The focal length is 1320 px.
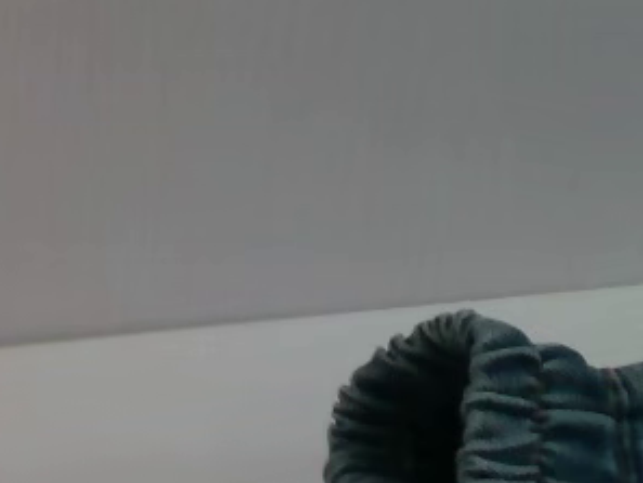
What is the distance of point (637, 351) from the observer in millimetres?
433

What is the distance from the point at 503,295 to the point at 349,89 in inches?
4.11

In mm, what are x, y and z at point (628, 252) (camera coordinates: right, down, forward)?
(109, 4, 462)

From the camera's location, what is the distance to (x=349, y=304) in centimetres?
42.6

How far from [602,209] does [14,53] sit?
0.204m

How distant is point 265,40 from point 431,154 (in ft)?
0.231

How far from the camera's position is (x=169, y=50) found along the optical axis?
14.13 inches

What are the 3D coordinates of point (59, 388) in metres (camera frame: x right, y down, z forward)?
(-0.071, 0.040, 0.376)

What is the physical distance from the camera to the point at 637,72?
1.380ft

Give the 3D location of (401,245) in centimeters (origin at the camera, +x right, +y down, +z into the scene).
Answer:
(2.5, 0.1, 42.1)

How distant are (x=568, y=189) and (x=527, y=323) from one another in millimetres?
47

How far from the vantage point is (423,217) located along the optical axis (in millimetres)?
419

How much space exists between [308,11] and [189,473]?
12.8cm

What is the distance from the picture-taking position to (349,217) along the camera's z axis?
1.340ft

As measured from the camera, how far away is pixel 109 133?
365 mm

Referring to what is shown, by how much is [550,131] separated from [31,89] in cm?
16.3

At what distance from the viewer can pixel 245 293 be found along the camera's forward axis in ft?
1.341

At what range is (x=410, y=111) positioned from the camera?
1.299 ft
